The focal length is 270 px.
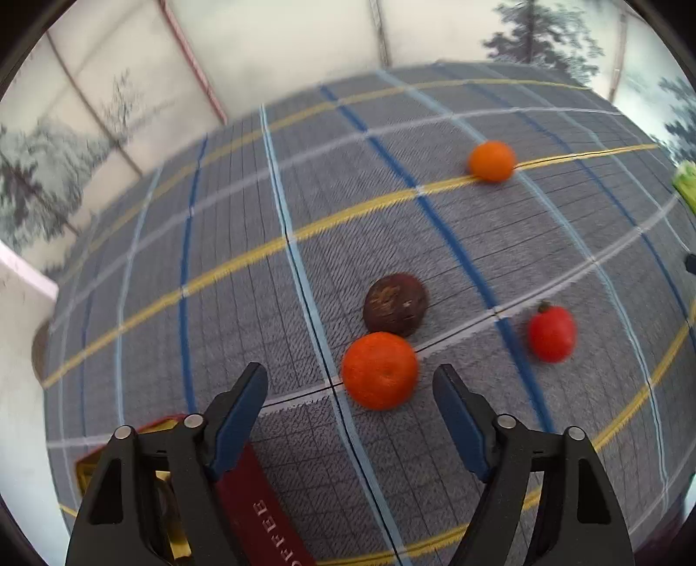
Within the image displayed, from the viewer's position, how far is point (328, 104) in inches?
11.59

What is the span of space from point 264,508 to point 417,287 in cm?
14.3

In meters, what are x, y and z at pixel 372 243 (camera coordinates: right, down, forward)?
(0.016, -0.034, 0.177)

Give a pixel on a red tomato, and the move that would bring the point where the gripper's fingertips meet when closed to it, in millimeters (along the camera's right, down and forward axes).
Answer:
(551, 333), offset (101, -15, -26)

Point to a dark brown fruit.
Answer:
(395, 303)

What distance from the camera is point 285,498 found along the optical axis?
0.380 ft

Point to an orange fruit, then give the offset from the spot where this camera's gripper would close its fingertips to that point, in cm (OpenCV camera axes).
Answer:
(379, 370), offset (1.4, -0.2, -1.8)

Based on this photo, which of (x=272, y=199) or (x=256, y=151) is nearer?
(x=272, y=199)

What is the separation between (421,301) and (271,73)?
2.428 ft

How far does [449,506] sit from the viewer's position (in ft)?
0.33

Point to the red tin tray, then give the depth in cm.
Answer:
(257,496), 10.3 cm

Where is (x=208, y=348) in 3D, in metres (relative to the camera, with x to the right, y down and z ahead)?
(-0.099, 0.038, 0.166)

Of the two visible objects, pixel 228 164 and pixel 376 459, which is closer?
pixel 376 459

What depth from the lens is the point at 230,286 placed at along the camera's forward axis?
0.609 feet

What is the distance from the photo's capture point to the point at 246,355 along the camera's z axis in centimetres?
15.9

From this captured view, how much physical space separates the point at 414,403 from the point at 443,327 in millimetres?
45

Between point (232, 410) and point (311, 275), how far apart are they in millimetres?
112

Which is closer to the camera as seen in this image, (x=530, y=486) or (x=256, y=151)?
(x=530, y=486)

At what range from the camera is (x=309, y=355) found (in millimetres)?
151

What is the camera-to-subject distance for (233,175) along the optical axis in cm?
25.6

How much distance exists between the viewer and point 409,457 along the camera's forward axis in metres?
0.12
